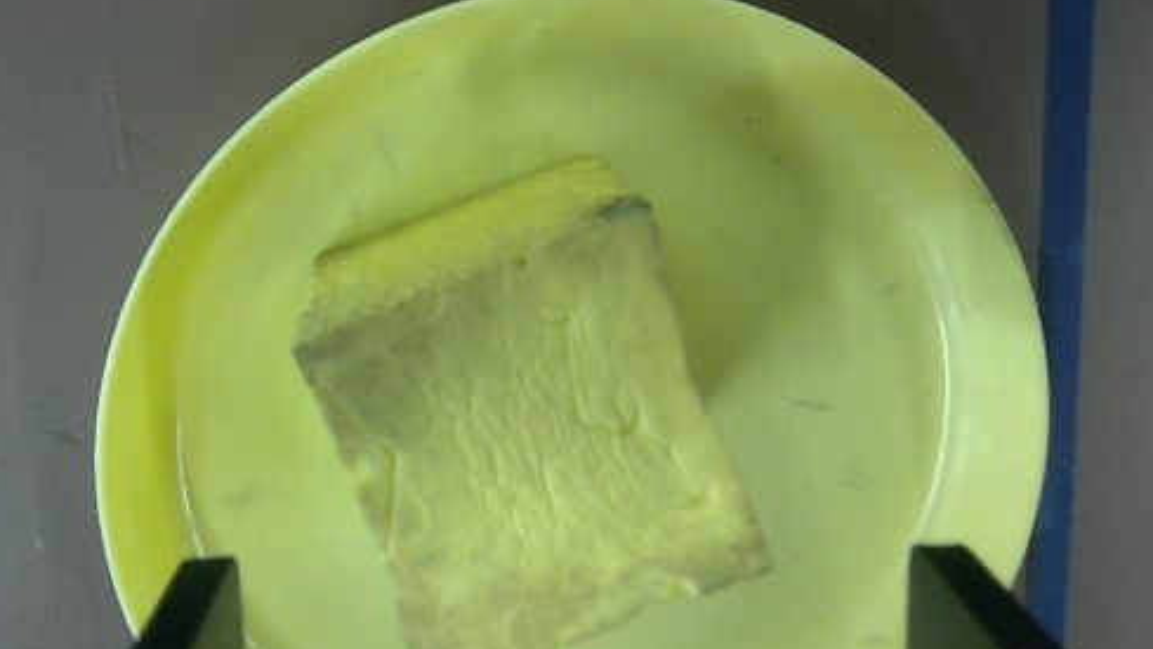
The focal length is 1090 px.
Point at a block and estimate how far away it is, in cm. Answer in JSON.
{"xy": [529, 418], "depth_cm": 17.1}
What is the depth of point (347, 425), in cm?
17.0
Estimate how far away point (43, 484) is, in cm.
22.1
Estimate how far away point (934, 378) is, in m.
0.228
